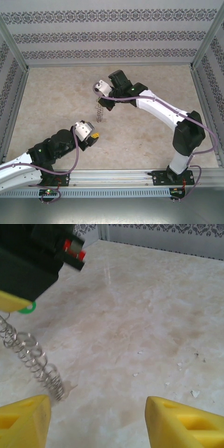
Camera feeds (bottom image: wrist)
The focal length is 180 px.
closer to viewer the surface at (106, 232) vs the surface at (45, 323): The surface at (45, 323)
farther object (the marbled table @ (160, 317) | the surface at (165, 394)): The marbled table @ (160, 317)
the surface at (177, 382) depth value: 316 mm
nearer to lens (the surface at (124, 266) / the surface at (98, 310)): The surface at (98, 310)
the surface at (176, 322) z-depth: 415 mm
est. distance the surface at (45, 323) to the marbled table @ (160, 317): 280 mm
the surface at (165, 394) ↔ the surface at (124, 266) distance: 457 mm
